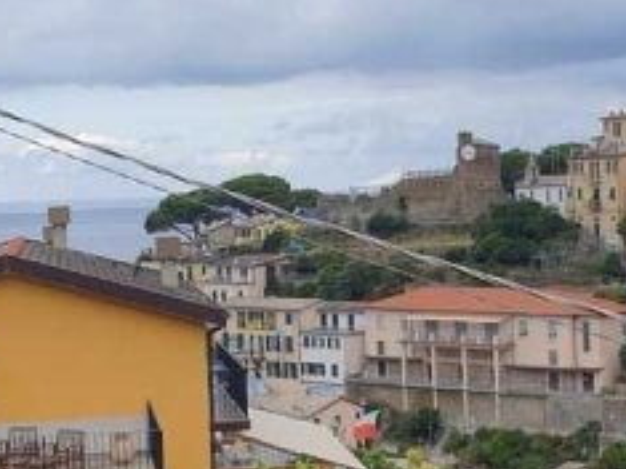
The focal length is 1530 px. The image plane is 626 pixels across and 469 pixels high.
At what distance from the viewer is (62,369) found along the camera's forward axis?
49.8ft

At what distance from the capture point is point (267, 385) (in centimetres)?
5163

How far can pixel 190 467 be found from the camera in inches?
587

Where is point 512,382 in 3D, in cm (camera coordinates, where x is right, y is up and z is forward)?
(973, -722, 7510)

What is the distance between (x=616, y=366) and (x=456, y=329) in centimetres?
793

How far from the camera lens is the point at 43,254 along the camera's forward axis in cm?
1707

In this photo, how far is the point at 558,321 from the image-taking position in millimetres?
71594

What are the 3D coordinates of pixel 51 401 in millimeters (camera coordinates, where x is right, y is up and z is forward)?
(-2611, -1664, 15220)

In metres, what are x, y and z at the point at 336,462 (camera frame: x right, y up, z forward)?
(0.27, -2.66, 17.88)

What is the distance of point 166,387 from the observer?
49.8 feet

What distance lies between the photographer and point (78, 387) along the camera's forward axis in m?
15.2

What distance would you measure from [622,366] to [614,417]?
6.02m

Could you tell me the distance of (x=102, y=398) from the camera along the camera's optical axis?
15198 millimetres

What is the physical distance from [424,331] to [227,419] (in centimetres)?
6096

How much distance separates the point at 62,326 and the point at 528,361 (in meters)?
61.3

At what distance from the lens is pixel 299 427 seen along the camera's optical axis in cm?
2055

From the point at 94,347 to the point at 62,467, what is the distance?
1549mm

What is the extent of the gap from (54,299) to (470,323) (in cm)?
6153
